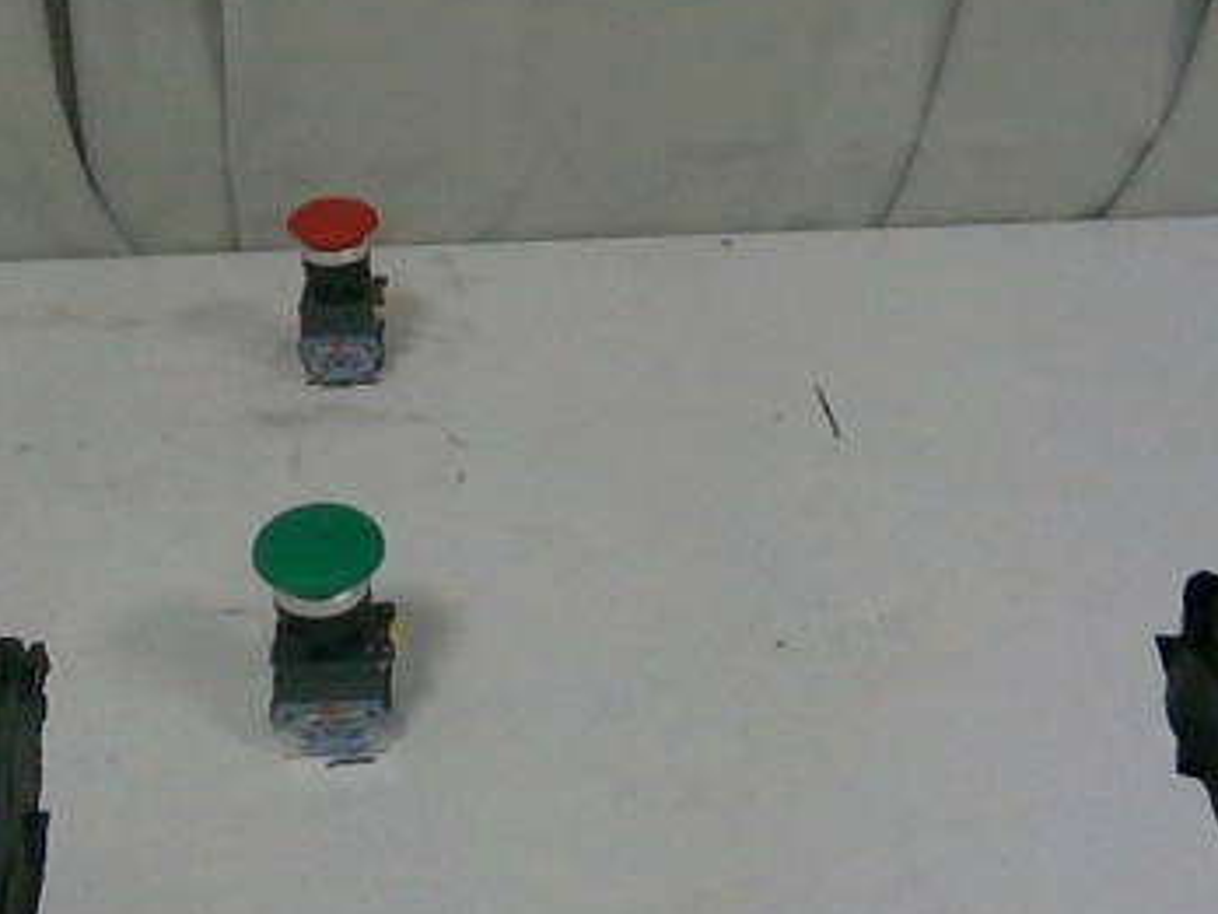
Where should a robot be, right or left of the red-capped button near [327, 225], to pull it away from the side edge of the picture it's nearest?
(1) right
(2) left
1
If a printer prints this photo starting from its bottom edge, which of the red-capped button near [327, 225] or the green button near [320, 551] gets printed first?
(1) the green button
(2) the red-capped button
1
In top-left-origin pixel coordinates, is the y of the green button near [320, 551] minus the y of the red-capped button near [327, 225] negative or positive?
(1) positive
(2) negative
1
